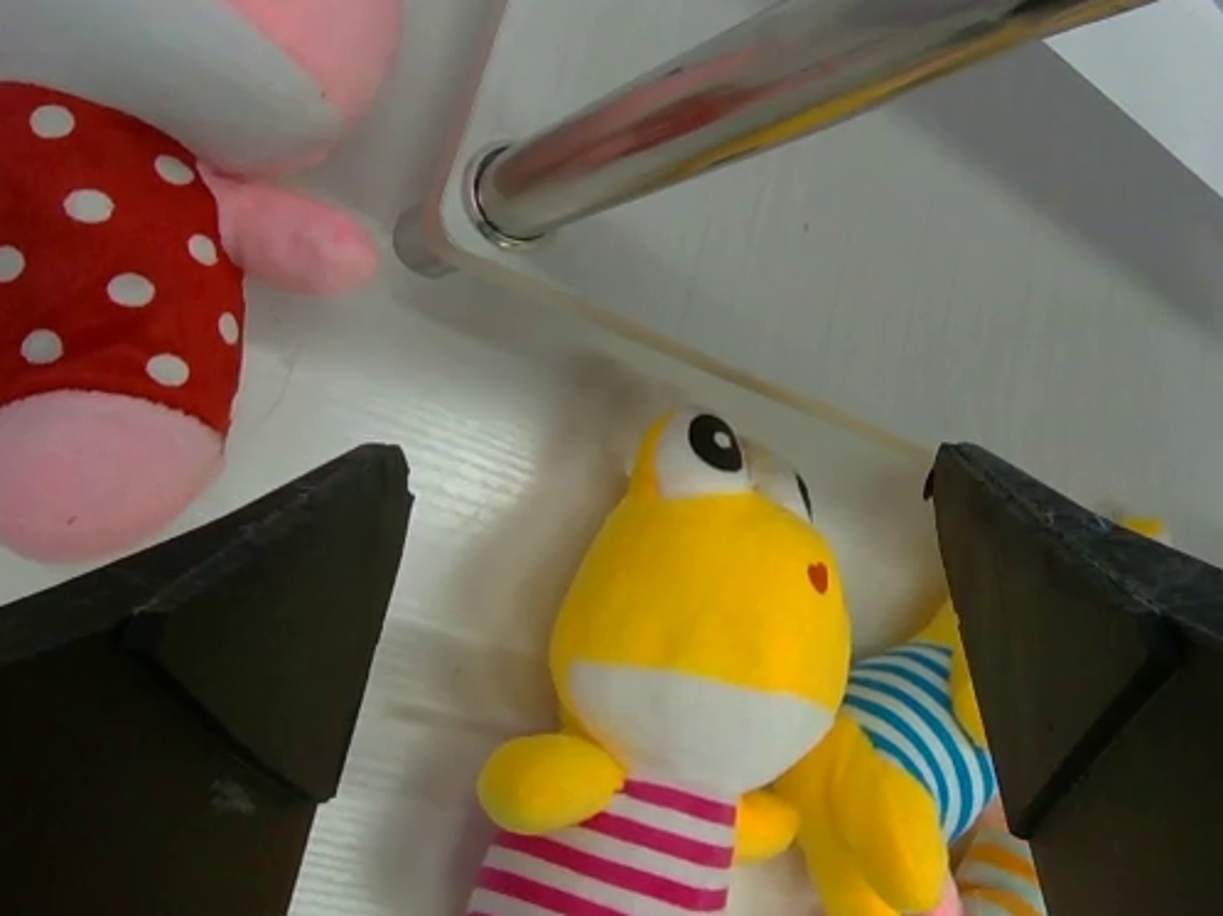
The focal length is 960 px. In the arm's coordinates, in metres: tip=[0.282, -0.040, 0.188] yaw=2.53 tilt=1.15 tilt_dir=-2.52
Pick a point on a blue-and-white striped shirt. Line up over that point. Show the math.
Blue-and-white striped shirt: pixel (900, 691)
Where the gripper would land: (407, 476)
Offset right in the image ≈ 0.197 m
Offset up in the image ≈ -0.078 m
Image right, in the arm's axes = (cos(yaw), sin(yaw)) = (cos(2.53), sin(2.53)) = (-0.819, 0.574)
Image up, in the arm's axes = (-sin(yaw), cos(yaw)) = (-0.574, -0.819)
Move = offset right * image right + offset up * image up = 0.197 * (-0.819, 0.574) + (-0.078) * (-0.574, -0.819) = (-0.117, 0.177) m
New position = tip + move = (0.282, -0.040) + (-0.117, 0.177) = (0.165, 0.137) m
Distance to move = sqrt((-0.117)^2 + 0.177^2) = 0.212 m
Lined up before moving (within 0.02 m)? 0.212 >= 0.02, so no
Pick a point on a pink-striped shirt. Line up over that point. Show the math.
Pink-striped shirt: pixel (647, 863)
Where the gripper would land: (407, 476)
Offset right in the image ≈ 0.075 m
Offset up in the image ≈ -0.111 m
Image right, in the arm's axes = (cos(yaw), sin(yaw)) = (cos(2.53), sin(2.53)) = (-0.819, 0.574)
Image up, in the arm's axes = (-sin(yaw), cos(yaw)) = (-0.574, -0.819)
Move = offset right * image right + offset up * image up = 0.075 * (-0.819, 0.574) + (-0.111) * (-0.574, -0.819) = (0.002, 0.134) m
New position = tip + move = (0.282, -0.040) + (0.002, 0.134) = (0.284, 0.094) m
Distance to move = sqrt(0.002^2 + 0.134^2) = 0.134 m
Lined up before moving (within 0.02 m)? 0.134 >= 0.02, so no
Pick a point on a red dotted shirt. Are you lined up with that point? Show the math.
Red dotted shirt: pixel (74, 268)
Where the gripper would land: (407, 476)
Offset right in the image ≈ -0.077 m
Offset up in the image ≈ 0.041 m
Image right, in the arm's axes = (cos(yaw), sin(yaw)) = (cos(2.53), sin(2.53)) = (-0.819, 0.574)
Image up, in the arm's axes = (-sin(yaw), cos(yaw)) = (-0.574, -0.819)
Move = offset right * image right + offset up * image up = -0.077 * (-0.819, 0.574) + 0.041 * (-0.574, -0.819) = (0.040, -0.078) m
New position = tip + move = (0.282, -0.040) + (0.040, -0.078) = (0.322, -0.118) m
Distance to move = sqrt(0.040^2 + (-0.078)^2) = 0.088 m
Lined up (within 0.02 m)? 0.088 >= 0.02, so no
